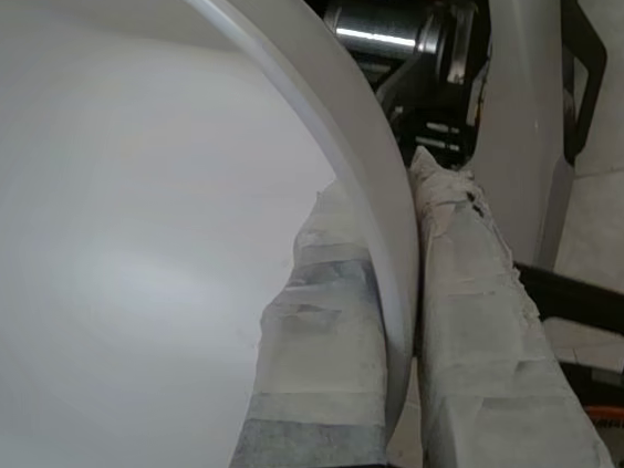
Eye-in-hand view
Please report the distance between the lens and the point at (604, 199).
117.1 centimetres or so.
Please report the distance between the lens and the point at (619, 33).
103.4 centimetres or so.
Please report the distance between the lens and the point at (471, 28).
92.7 centimetres or so.
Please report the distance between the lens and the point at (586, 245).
122.1 centimetres or so.
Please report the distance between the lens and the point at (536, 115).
89.0 centimetres or so.
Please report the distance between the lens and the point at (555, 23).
85.6 centimetres or so.
